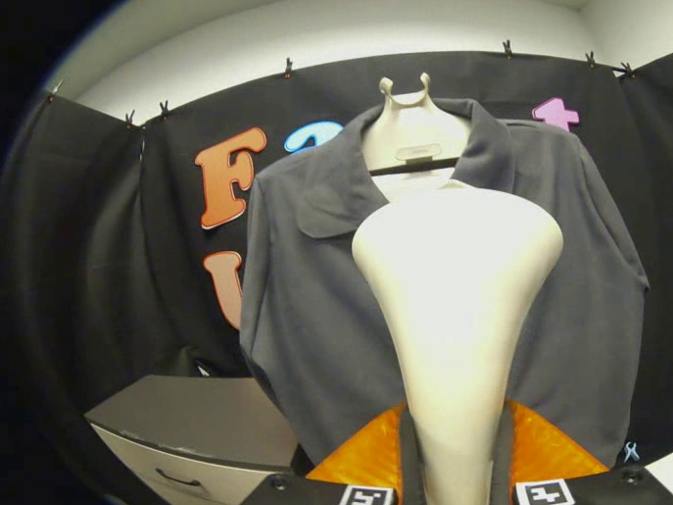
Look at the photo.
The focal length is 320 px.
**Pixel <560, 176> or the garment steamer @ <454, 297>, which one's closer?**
garment steamer @ <454, 297>

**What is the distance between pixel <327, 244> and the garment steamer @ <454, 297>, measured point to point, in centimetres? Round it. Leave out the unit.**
22

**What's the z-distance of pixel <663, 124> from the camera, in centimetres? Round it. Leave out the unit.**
61

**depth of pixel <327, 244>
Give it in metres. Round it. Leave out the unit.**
0.33

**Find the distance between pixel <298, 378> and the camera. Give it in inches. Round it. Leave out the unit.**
12

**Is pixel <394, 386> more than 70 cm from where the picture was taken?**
No.

